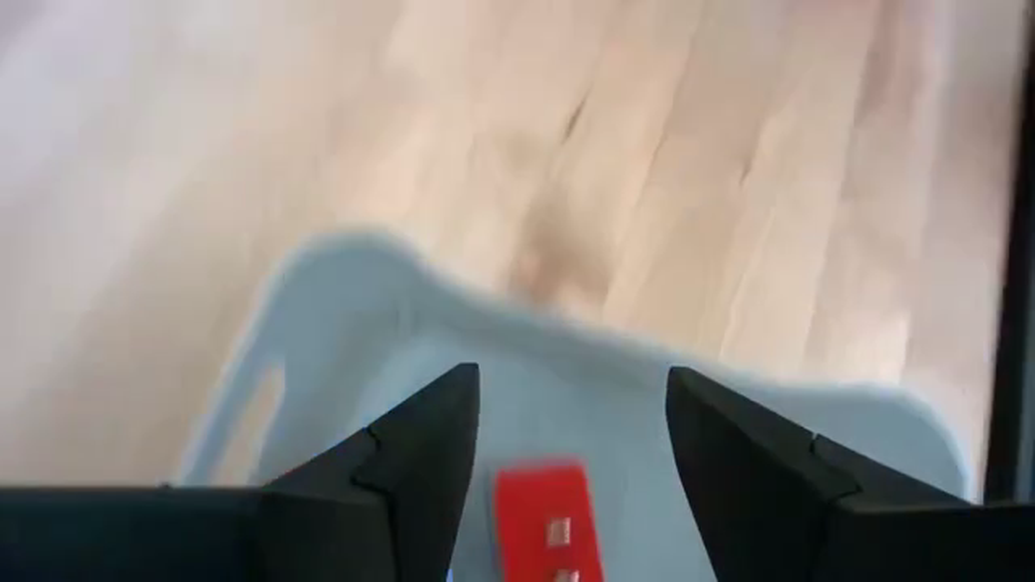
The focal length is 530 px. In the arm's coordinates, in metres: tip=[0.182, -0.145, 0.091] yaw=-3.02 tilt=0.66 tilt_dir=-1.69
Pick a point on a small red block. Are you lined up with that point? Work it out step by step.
Small red block: pixel (542, 516)
Spot straight below the gripper: (499, 418)
Gap right in the image ≈ 0.006 m
Gap up in the image ≈ -0.031 m
Image right, in the arm's axes = (cos(yaw), sin(yaw)) = (cos(-3.02), sin(-3.02)) = (-0.993, -0.121)
Image up, in the arm's axes = (-sin(yaw), cos(yaw)) = (0.121, -0.993)
Move = gap right × image right + gap up × image up = 0.006 × (-0.993, -0.121) + (-0.031) × (0.121, -0.993) = (-0.010, 0.030) m
Target = tip + move = (0.182, -0.145) + (-0.010, 0.030) = (0.172, -0.115) m
Length of the move = √((-0.010)² + 0.030²) = 0.032 m
Lined up (within 0.02 m)? 0.032 ≥ 0.02, so no
